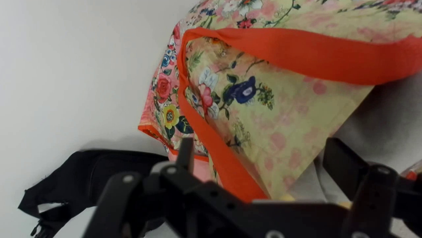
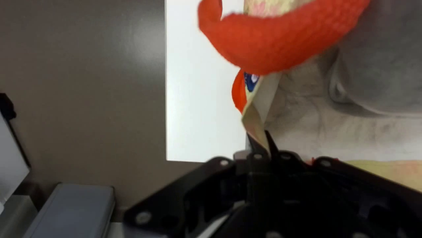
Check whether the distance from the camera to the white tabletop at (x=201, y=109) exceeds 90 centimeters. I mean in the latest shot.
no
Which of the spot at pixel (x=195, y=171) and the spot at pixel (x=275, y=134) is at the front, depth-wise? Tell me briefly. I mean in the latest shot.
It looks like the spot at pixel (x=195, y=171) is nearer.
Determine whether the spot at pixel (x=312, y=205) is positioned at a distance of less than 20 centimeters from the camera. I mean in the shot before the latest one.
yes
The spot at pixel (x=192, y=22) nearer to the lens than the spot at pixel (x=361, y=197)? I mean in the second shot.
no
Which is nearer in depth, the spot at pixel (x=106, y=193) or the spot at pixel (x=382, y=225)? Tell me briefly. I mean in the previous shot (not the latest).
The spot at pixel (x=382, y=225) is nearer.
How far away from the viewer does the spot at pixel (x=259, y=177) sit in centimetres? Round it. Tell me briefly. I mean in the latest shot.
Estimated at 10 centimeters.
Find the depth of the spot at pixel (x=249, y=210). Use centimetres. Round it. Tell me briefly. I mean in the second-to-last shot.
Roughly 8 centimeters.
